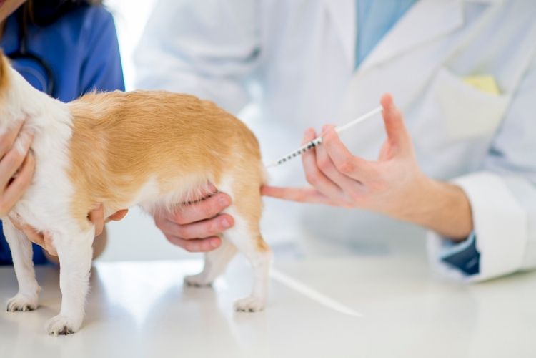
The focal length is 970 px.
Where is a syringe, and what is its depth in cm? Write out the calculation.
Location: (320, 138)
Opposite edges: (266, 167), (381, 108)
Size in the image = sqrt((381 - 266)**2 + (167 - 108)**2) = 129 px
Actual size ~ 14.7 cm
Distance from the camera = focal length * actual size / size in the image = 970 * 14.7 / 129 = 110.5 cm
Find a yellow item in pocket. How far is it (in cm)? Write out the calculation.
Location: (483, 83)
Opposite edges: (464, 77), (499, 91)
Size in the image = sqrt((499 - 464)**2 + (91 - 77)**2) = 38 px
Actual size ~ 5.3 cm
Distance from the camera = focal length * actual size / size in the image = 970 * 5.3 / 38 = 135.3 cm
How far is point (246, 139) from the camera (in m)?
1.074
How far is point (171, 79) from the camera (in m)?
1.363
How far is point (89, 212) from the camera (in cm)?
96.0
